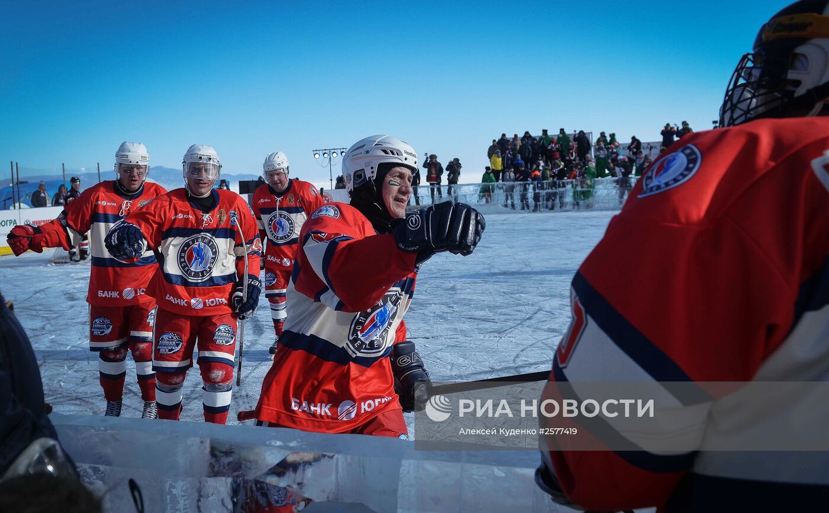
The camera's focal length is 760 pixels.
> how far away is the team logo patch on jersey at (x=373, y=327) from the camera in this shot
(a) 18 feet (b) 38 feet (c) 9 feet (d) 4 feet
(c) 9 feet
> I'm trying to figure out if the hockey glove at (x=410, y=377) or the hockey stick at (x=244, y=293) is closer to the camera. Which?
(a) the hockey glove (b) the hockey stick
(a) the hockey glove
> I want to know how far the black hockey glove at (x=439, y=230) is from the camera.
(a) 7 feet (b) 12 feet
(a) 7 feet
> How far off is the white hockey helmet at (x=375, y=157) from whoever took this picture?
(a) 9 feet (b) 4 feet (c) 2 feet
(a) 9 feet
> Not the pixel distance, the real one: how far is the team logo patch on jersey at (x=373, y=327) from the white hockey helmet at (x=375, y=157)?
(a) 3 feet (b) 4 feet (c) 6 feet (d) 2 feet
(d) 2 feet
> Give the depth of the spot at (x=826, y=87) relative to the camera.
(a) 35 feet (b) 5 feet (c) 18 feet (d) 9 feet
(b) 5 feet
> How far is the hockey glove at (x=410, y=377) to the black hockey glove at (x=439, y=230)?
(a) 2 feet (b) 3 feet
(b) 3 feet
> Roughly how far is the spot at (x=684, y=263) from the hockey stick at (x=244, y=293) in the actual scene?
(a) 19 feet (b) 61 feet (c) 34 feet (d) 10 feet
(d) 10 feet
